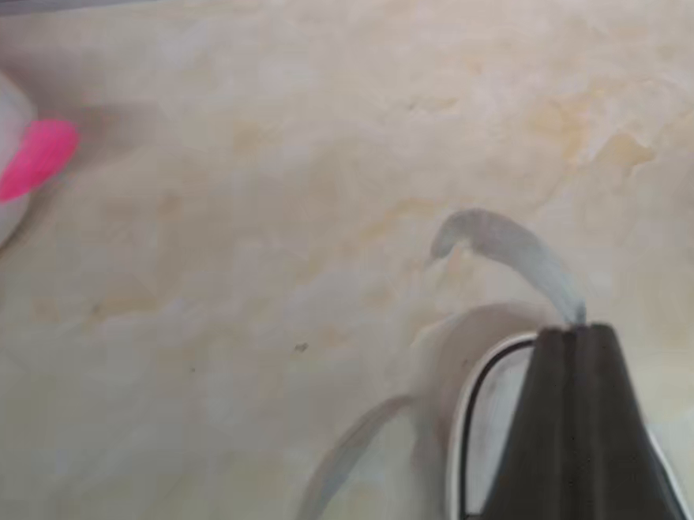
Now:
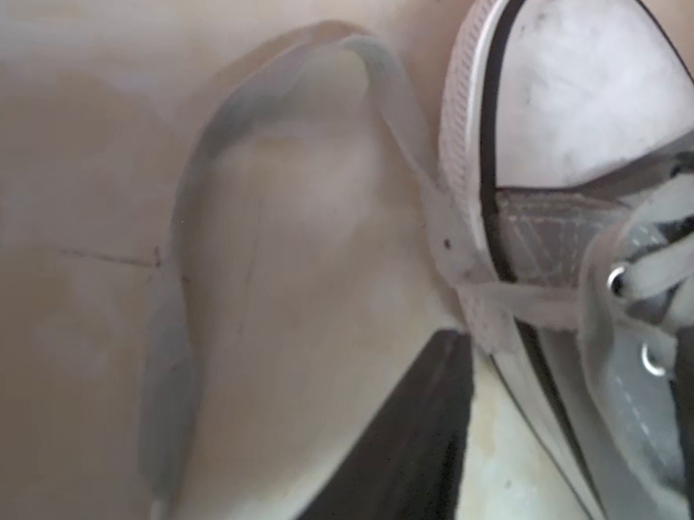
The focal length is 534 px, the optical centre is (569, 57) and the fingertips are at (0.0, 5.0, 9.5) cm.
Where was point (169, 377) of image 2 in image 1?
out of view
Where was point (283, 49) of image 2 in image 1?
[369, 421]
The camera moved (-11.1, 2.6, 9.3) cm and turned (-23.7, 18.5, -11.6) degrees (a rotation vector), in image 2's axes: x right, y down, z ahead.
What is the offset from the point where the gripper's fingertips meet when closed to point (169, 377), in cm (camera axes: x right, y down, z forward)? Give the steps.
Same point in image 1: out of view, so can't triangulate
Depth by eye ≈ 11.0 cm
Right of the camera ≈ -8.3 cm
Down from the camera ≈ 6.2 cm
From the fingertips = (right, down, depth) - fingertips = (-8.3, 6.2, 11.0) - (0.0, 5.0, 9.5) = (-8.3, 1.2, 1.5) cm
Would the fingertips close on that exact spot? no
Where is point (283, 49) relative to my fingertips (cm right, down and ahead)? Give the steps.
Same point in image 1: (369, 421)
Lens distortion: small
With the camera's turn undone = (369, 421) rotated by (23.7, -18.5, 11.6) degrees = (140, 133)
Disparity in x = 140 - 283 = -143 px
Pixels from centre = 140 - 569 = -429 px
Depth = (focal length × move right - pixels from centre × move ahead) / disparity = (534 × (-11.1) - (-429) × 9.3) / (-143) = (-5927.4 - (-3989.7)) / (-143) = -1937.7 / (-143) = 13.6 cm
Right of the camera = (x - centre x) × depth / focal length = (283 - 569) × 13.6 / 534 = -7.3 cm
Down from the camera = (y - centre y) × depth / focal length = (49 - 57) × 13.6 / 534 = -0.2 cm
From the fingertips = (right, down, depth) - fingertips = (-7.3, -0.2, 13.6) - (0.0, 5.0, 9.5) = (-7.3, -5.2, 4.1) cm
Would the fingertips close on that exact spot? no
